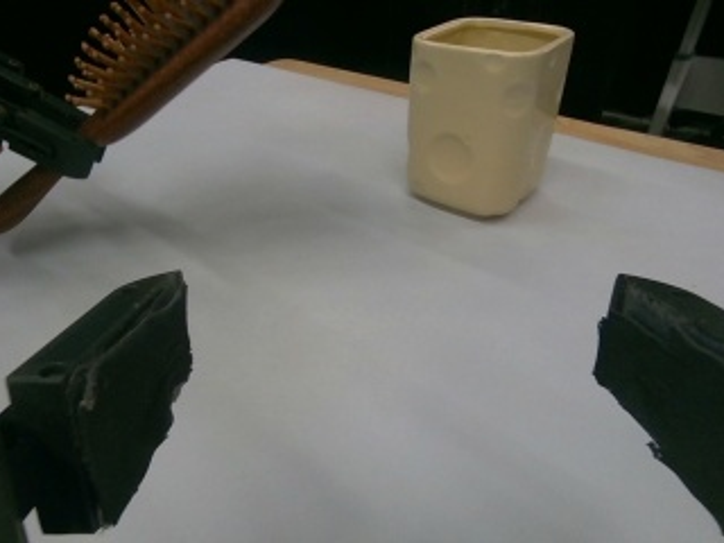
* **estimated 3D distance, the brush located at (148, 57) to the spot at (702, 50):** 69.9 inches
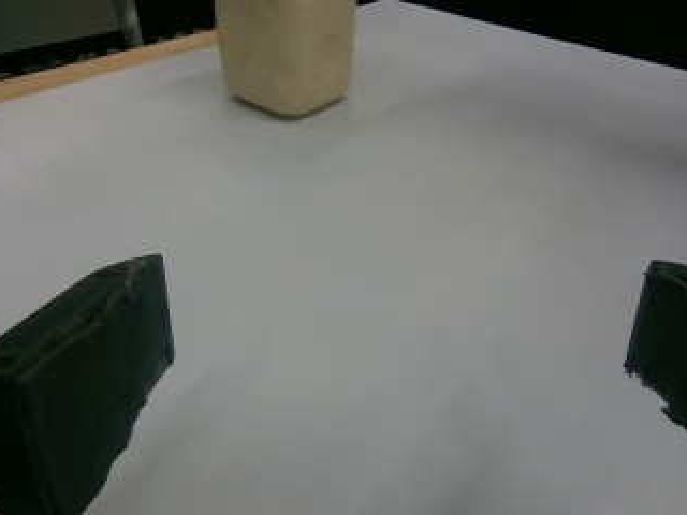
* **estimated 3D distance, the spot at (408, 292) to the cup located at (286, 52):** 7.7 inches
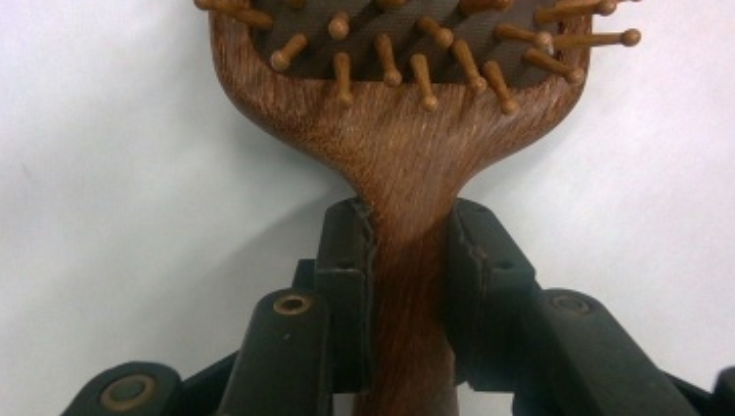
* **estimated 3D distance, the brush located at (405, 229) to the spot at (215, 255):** 2.1 inches
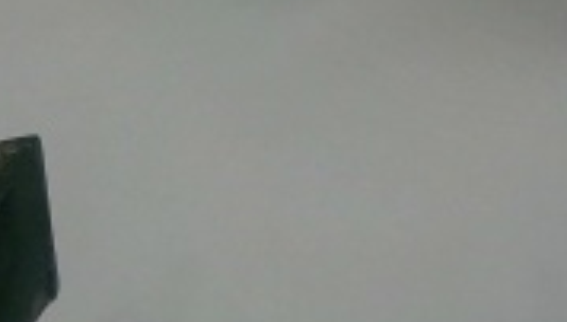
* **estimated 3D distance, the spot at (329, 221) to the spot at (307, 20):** 4.6 inches
